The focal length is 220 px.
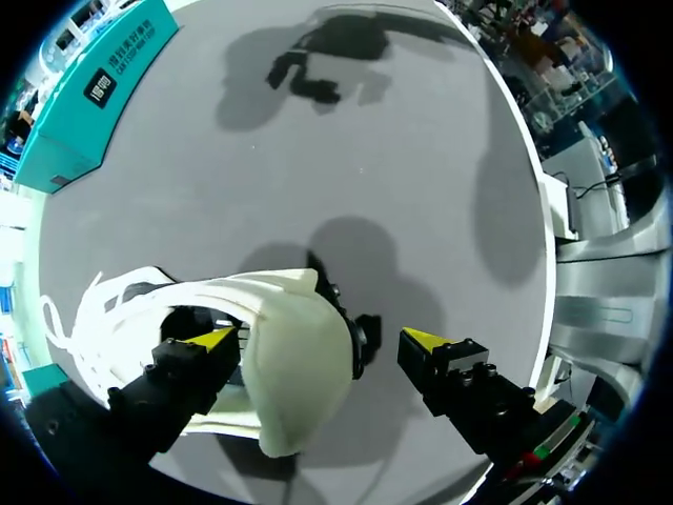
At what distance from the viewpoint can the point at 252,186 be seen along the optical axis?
0.175 metres

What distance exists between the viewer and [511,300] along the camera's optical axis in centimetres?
17.6

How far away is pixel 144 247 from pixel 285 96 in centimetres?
21.0

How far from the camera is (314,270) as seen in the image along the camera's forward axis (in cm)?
16.9

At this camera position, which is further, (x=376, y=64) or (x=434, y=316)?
(x=376, y=64)

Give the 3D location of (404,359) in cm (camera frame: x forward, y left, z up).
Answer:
(9.4, -3.6, -5.2)

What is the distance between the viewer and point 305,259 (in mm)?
172

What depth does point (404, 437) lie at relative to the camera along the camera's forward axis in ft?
0.527

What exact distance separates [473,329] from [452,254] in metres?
0.079

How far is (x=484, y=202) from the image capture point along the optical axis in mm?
183

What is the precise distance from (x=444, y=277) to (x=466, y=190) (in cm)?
8.9

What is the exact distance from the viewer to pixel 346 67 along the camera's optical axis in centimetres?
19.0

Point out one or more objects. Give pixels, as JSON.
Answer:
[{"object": "shoe", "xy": [299, 384]}]

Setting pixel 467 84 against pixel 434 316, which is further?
pixel 467 84

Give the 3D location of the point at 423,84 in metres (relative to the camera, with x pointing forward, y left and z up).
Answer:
(0.192, -0.112, 0.200)

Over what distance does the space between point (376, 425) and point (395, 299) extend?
128mm

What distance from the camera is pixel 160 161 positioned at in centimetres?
17.4
